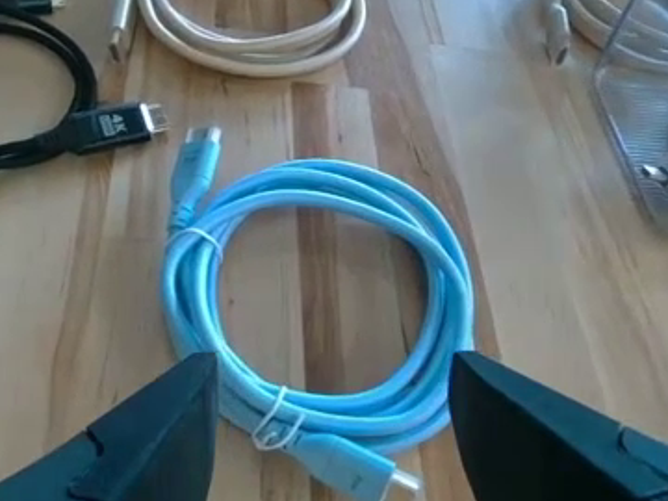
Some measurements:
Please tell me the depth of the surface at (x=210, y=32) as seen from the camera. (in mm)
323 mm
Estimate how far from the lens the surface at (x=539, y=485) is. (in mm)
78 mm
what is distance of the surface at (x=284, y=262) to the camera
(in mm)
271 mm
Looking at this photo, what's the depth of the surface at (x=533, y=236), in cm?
31.3 cm
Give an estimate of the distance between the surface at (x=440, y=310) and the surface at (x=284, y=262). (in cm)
7.1 cm
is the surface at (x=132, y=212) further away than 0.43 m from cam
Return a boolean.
false
